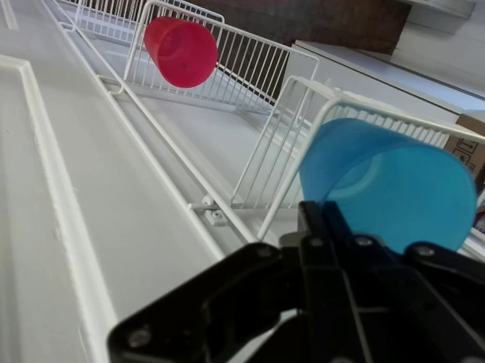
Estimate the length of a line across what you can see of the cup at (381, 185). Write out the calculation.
True size: about 8.7 cm
Endpoints: (303, 155), (472, 221)
Size in pixels = sqrt((472 - 303)^2 + (221 - 155)^2) = 181 px
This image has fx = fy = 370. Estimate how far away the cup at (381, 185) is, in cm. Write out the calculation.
Depth = focal length * true size / size in pixels = 370 * 8.7 / 181 = 17.8 cm
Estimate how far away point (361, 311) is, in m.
0.097
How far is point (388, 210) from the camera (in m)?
0.203
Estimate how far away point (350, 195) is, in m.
0.217
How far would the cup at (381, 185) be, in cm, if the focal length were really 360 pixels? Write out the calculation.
Depth = focal length * true size / size in pixels = 360 * 8.7 / 181 = 17.3 cm
